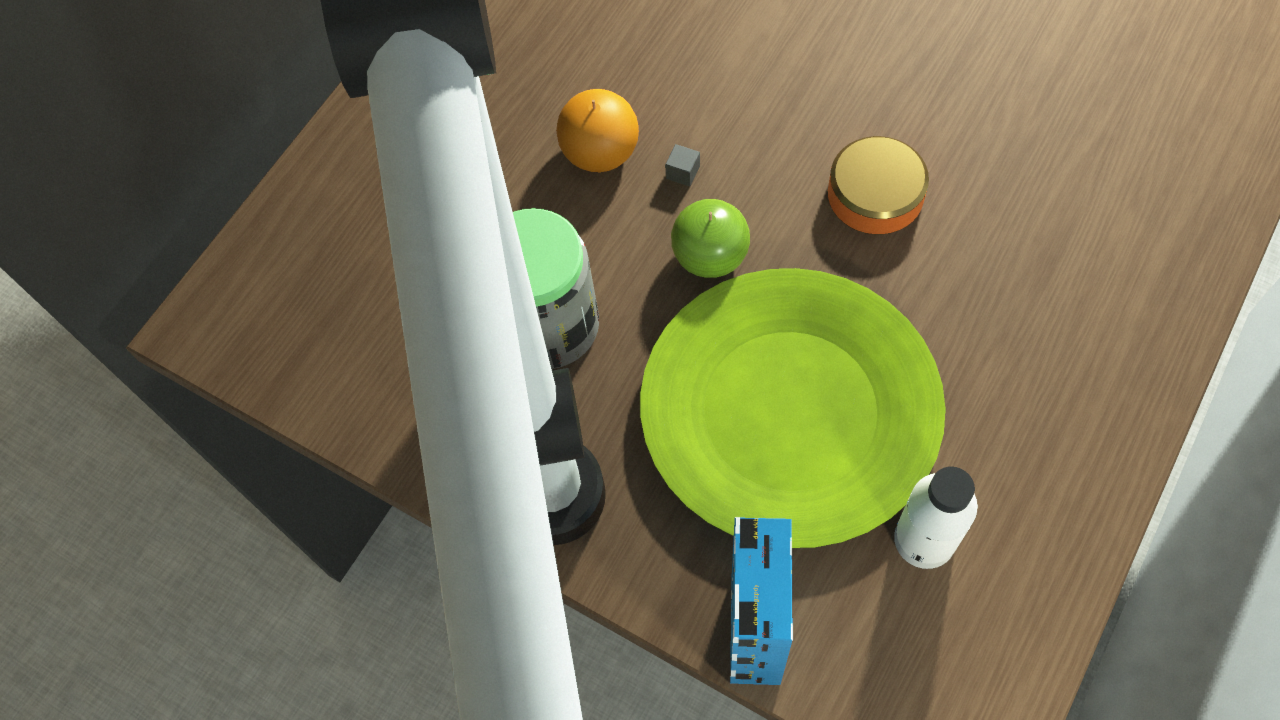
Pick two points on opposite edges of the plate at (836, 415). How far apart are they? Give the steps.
Actual size ~ 24.5 cm
Edge pixels: (643, 376), (942, 437)
Size in pixels = sqrt((942 - 643)**2 + (437 - 376)**2) = 305 px
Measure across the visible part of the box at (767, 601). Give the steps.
Actual size ~ 3.9 cm
Edge pixels: (731, 601), (791, 601)
Size in pixels = 791 - 731 = 60 px
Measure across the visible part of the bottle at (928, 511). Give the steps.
Actual size ~ 4.6 cm
Edge pixels: (908, 499), (964, 534)
Size in pixels = sqrt((964 - 908)**2 + (534 - 499)**2) = 66 px
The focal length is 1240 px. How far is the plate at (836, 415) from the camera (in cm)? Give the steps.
Depth = focal length * actual size / size in pixels = 1240 * 24.5 / 305 = 99.6 cm
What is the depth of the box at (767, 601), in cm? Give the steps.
Depth = focal length * actual size / size in pixels = 1240 * 3.9 / 60 = 80.6 cm
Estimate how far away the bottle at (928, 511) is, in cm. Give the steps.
Depth = focal length * actual size / size in pixels = 1240 * 4.6 / 66 = 86.4 cm
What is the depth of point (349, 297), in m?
1.095
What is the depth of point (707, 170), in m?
1.130
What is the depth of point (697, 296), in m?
1.077
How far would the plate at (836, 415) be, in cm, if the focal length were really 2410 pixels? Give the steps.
Depth = focal length * actual size / size in pixels = 2410 * 24.5 / 305 = 193.6 cm
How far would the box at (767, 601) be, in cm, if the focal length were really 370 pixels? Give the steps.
Depth = focal length * actual size / size in pixels = 370 * 3.9 / 60 = 24.1 cm
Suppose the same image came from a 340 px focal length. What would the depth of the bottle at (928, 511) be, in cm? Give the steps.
Depth = focal length * actual size / size in pixels = 340 * 4.6 / 66 = 23.7 cm
